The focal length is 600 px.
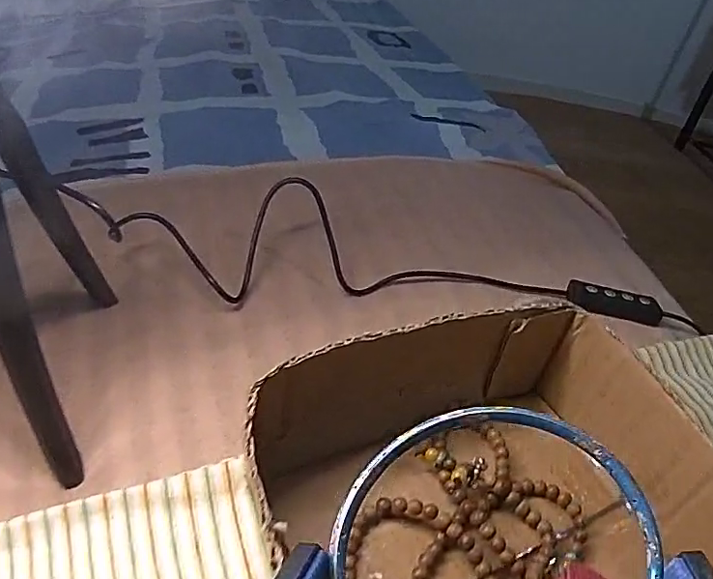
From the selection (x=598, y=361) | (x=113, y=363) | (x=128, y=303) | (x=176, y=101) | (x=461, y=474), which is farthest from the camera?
(x=176, y=101)

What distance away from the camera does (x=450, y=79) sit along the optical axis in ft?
2.459

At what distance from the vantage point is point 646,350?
0.342 meters

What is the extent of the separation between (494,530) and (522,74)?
1.715 m

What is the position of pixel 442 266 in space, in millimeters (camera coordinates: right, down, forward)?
(55, -15, 387)

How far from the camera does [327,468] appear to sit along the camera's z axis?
0.815ft

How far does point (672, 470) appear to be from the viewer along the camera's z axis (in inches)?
8.98

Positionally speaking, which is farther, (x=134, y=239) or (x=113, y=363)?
(x=134, y=239)

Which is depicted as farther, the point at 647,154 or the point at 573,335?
the point at 647,154

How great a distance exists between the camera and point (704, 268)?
113.0cm

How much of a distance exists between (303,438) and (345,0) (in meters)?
1.010

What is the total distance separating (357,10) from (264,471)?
95.7 cm

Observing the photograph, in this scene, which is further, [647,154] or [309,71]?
[647,154]

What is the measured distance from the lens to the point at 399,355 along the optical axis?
0.792 ft

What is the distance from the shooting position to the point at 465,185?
0.479 meters

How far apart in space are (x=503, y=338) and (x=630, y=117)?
6.180ft

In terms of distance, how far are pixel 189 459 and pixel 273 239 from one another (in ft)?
0.559

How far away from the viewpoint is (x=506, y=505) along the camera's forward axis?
0.785 ft

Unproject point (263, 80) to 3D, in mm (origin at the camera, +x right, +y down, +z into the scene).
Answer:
(-114, -238, 646)

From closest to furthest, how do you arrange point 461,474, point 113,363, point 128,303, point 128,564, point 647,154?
point 128,564 < point 461,474 < point 113,363 < point 128,303 < point 647,154

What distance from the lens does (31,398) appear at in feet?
0.751

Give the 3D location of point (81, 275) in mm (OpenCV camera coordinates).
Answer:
(-153, -14, 306)

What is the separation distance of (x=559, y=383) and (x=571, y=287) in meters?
0.116
